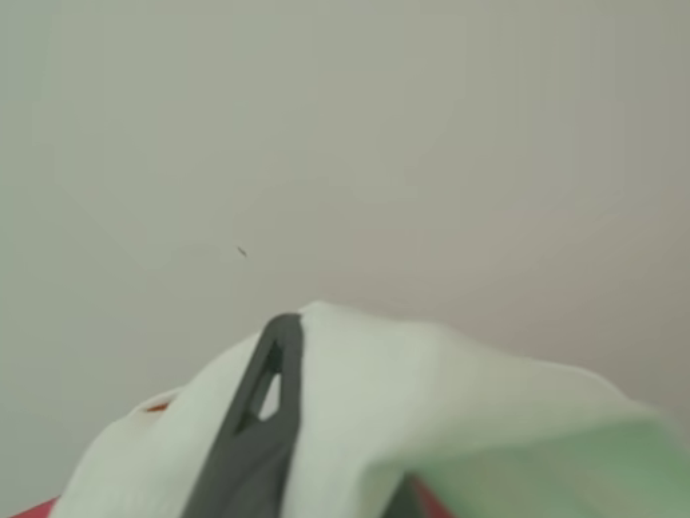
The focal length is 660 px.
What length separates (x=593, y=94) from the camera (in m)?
0.358

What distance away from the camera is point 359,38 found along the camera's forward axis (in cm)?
37.2

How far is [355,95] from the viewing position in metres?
0.387

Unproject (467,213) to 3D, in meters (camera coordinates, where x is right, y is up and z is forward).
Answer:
(0.074, 0.028, 0.408)

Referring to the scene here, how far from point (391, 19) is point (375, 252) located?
144 mm

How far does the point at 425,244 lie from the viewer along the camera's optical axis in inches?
16.54

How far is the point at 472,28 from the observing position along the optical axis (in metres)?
0.358

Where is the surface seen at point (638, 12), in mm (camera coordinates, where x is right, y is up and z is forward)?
(148, 124, 333)

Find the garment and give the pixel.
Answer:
(397,427)

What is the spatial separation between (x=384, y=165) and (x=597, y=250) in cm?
13.7

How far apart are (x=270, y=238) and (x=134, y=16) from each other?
0.163 m

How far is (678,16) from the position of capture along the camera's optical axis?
1.077 ft

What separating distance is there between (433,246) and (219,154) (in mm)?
149

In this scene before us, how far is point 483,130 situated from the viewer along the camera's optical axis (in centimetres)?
38.3

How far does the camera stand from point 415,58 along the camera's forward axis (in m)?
0.371
